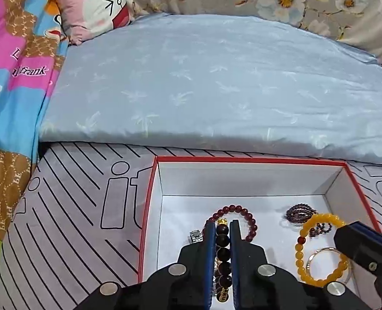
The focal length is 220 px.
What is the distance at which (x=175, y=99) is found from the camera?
35.9 centimetres

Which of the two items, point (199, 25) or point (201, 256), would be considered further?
point (199, 25)

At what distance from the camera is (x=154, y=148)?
0.325 meters

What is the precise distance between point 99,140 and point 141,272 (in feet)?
0.745

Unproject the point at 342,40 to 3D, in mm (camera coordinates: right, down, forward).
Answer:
(712, -585, 807)

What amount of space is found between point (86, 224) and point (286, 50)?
734mm

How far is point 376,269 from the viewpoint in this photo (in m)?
0.076

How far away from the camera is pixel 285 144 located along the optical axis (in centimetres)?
30.1

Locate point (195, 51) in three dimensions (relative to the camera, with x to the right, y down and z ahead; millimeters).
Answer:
(6, -269, 541)

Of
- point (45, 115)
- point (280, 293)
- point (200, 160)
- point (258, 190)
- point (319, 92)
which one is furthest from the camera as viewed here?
point (319, 92)

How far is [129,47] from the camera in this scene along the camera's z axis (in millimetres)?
560

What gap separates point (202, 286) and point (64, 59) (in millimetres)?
655

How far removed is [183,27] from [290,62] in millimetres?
411

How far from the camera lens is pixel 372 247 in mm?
88

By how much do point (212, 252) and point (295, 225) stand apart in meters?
0.189

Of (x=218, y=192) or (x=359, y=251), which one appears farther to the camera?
(x=218, y=192)

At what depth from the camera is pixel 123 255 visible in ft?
0.692

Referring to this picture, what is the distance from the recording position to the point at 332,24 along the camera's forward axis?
0.775 metres

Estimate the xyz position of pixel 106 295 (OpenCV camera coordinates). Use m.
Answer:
(-0.031, 0.047, 0.063)

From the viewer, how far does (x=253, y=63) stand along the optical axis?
1.674ft

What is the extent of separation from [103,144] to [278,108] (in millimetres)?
294

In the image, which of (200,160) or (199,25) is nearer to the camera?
(200,160)

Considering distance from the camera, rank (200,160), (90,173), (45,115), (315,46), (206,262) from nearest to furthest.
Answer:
(206,262) < (200,160) < (90,173) < (45,115) < (315,46)
